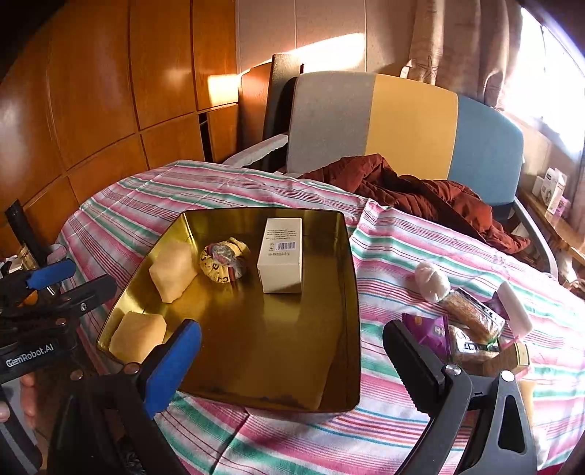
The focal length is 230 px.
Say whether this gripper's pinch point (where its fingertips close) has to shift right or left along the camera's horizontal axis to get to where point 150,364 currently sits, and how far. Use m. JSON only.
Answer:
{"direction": "left", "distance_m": 0.056}

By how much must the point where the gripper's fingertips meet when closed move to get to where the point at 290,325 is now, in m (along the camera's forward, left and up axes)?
(0.125, 0.003, -0.044)

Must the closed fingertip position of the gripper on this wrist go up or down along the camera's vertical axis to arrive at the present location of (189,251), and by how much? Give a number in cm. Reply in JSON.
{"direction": "up", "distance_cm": 4.2}

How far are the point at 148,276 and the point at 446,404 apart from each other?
0.342 metres

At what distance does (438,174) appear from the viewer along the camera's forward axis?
0.748m

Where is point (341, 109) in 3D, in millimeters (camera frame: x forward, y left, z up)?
(817, -217, 643)

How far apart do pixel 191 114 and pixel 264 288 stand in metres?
1.145

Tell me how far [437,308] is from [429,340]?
0.266 ft

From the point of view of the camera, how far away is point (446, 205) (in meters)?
0.458

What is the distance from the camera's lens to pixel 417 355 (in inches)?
2.93

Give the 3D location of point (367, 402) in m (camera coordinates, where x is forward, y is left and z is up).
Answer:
(0.178, -0.075, -0.146)

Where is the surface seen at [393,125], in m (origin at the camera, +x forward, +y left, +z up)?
(0.748, -0.421, 0.541)

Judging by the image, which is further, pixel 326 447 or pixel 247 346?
pixel 247 346

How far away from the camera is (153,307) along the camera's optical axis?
0.266 m

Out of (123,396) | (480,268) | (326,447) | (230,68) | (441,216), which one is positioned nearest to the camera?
(123,396)

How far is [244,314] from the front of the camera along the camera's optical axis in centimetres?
26.5

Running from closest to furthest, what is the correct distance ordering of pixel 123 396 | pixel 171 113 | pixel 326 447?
pixel 123 396, pixel 326 447, pixel 171 113

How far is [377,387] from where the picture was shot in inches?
7.47

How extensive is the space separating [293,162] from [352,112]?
384 mm

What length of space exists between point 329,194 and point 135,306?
0.429 meters

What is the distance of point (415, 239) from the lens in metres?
0.369

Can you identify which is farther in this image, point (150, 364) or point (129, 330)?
point (129, 330)

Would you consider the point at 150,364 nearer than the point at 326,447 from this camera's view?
Yes

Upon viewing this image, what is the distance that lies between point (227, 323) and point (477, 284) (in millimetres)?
398

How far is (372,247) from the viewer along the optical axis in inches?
14.32

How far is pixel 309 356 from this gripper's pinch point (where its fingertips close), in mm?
121

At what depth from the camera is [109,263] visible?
33.5cm
